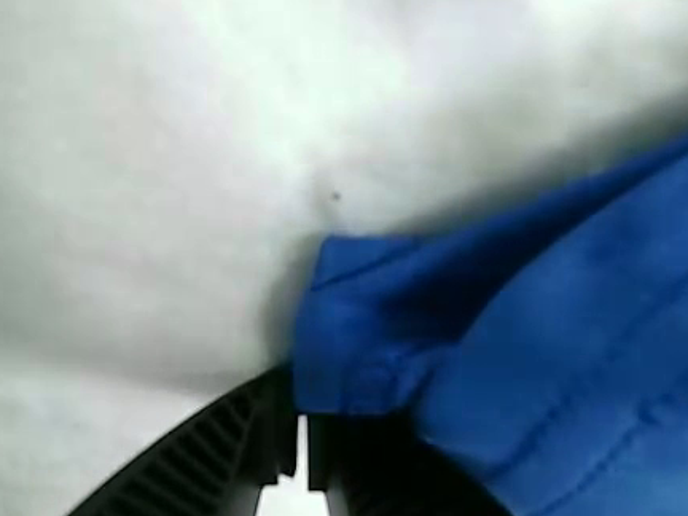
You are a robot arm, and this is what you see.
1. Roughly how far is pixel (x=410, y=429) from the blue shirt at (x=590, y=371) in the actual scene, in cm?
2.9 centimeters.
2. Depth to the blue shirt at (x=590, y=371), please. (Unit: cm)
10.7 centimeters.
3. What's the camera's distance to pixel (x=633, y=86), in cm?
10.4 centimeters.
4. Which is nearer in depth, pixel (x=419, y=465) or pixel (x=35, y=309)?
Pixel (x=419, y=465).
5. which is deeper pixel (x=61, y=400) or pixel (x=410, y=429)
Pixel (x=61, y=400).
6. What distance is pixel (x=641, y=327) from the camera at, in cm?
10.4 centimeters.
